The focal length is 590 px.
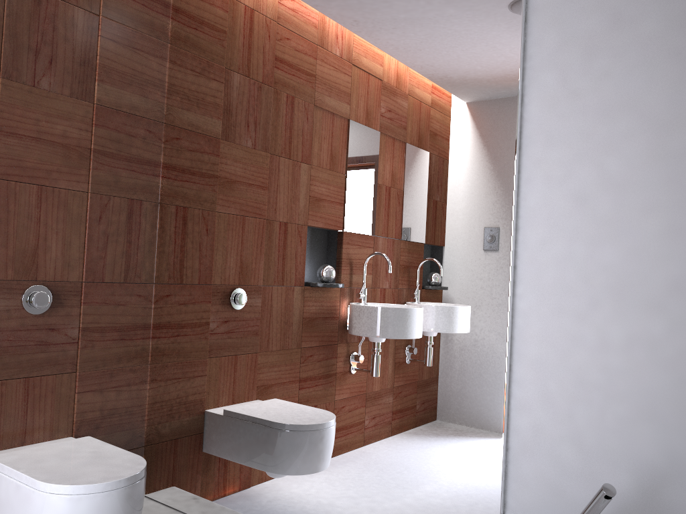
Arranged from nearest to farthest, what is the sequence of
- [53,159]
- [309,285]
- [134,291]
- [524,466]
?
1. [524,466]
2. [309,285]
3. [53,159]
4. [134,291]

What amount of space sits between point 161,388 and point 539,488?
4.73 ft

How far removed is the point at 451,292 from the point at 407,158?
40 cm

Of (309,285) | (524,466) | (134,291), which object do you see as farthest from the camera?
(134,291)

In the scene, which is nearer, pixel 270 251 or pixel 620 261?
pixel 620 261

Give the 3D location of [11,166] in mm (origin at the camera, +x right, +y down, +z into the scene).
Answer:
(-1057, -287, 1895)

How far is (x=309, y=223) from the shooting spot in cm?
188

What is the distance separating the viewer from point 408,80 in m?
1.69

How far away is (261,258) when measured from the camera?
6.55 ft

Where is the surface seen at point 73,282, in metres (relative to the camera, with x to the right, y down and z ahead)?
(-0.94, 0.09, 2.07)

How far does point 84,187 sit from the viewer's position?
209 cm

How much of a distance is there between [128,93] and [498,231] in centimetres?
149

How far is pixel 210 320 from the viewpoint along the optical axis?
6.99 feet

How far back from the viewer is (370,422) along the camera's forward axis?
5.59 feet

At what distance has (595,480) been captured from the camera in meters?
1.36

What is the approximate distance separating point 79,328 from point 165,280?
0.35 meters

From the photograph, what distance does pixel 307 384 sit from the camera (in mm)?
1851

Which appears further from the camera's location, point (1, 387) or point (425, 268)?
point (1, 387)

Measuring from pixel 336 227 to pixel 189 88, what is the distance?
0.91 metres

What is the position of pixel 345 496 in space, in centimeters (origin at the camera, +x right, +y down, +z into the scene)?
(1, 70, 174)

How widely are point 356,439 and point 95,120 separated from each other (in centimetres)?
142

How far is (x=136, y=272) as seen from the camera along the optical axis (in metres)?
2.26

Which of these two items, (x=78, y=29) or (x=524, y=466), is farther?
(x=78, y=29)
